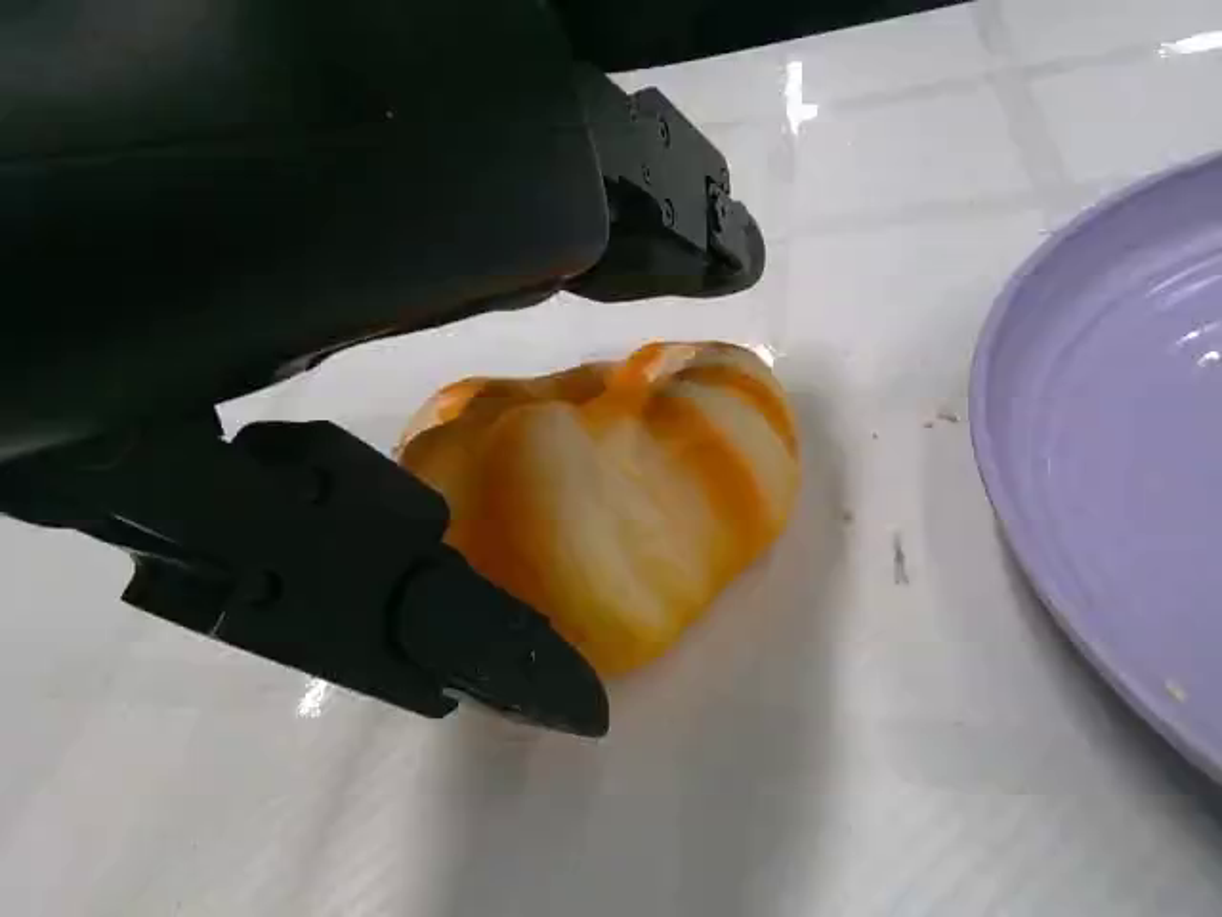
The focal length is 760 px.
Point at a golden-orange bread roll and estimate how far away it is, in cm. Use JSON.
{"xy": [613, 491], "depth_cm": 14.7}
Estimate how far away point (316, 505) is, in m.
0.086
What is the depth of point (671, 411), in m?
0.159
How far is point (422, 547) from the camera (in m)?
0.097
